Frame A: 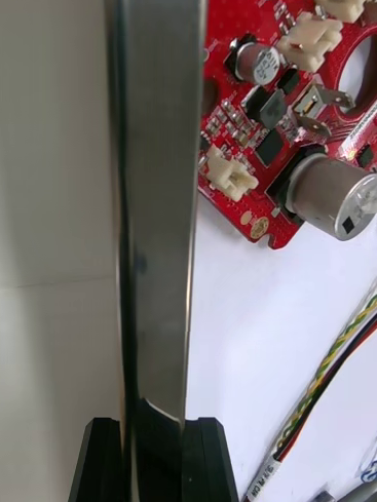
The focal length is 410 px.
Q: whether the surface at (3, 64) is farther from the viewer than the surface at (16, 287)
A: no
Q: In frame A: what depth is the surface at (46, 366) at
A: 129 mm
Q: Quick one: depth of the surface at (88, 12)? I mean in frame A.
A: 88 mm
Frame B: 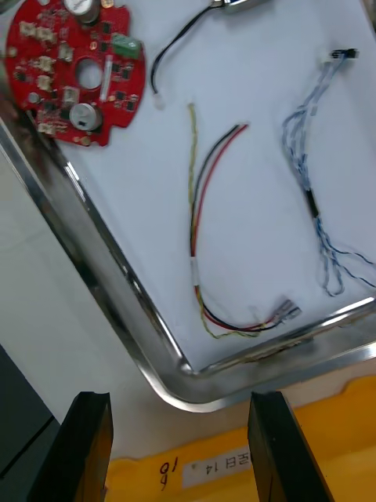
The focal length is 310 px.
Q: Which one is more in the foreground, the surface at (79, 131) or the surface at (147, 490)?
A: the surface at (79, 131)
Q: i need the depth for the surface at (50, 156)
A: 219 mm
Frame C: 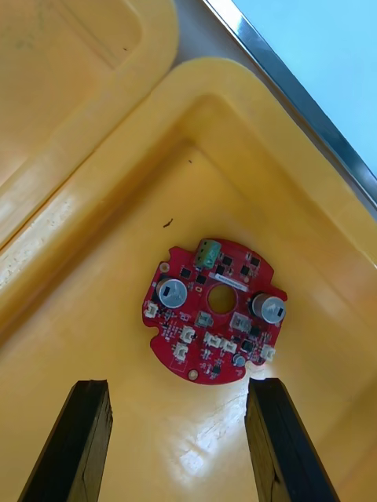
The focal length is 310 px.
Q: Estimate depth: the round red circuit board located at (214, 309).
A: 198 mm
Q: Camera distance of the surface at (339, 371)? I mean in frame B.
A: 252 mm
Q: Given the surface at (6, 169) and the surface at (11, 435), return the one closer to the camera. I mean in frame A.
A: the surface at (6, 169)
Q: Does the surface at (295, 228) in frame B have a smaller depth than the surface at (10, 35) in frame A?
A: no
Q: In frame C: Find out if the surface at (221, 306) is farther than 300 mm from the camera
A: no
